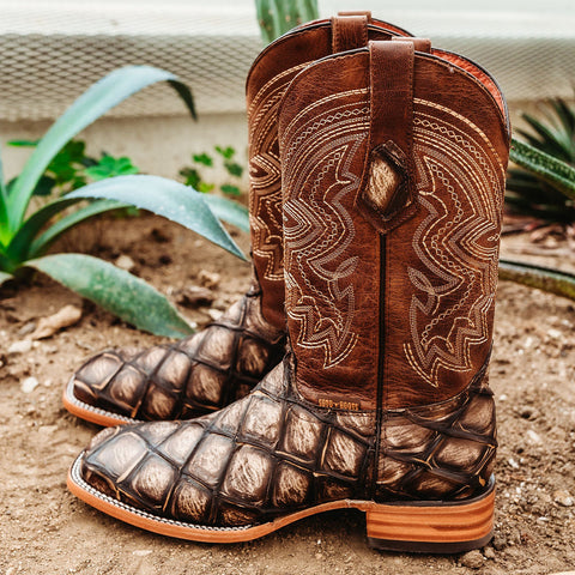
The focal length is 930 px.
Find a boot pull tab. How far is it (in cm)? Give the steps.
Pixel: (389, 137)
Endpoints: (385, 232), (392, 43)
Span in pixels = sqrt((392 - 385)^2 + (232 - 43)^2) = 189 px
Real span ≈ 12.6 cm
Distance from the camera = focal length * real span / span in pixels = 930 * 12.6 / 189 = 62.0 cm
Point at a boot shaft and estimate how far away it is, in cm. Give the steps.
Pixel: (391, 225)
Endpoints: (383, 409), (398, 42)
Span in pixels = sqrt((398 - 383)^2 + (409 - 42)^2) = 367 px
Real span ≈ 25.4 cm
Distance from the camera = focal length * real span / span in pixels = 930 * 25.4 / 367 = 64.4 cm
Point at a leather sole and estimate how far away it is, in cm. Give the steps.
Pixel: (380, 520)
Endpoints: (67, 484), (491, 527)
Span in pixels = sqrt((491 - 67)^2 + (527 - 484)^2) = 426 px
Real span ≈ 31.9 cm
Distance from the camera = focal length * real span / span in pixels = 930 * 31.9 / 426 = 69.6 cm
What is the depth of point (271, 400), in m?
0.711
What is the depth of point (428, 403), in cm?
68.0
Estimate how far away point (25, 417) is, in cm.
86.7
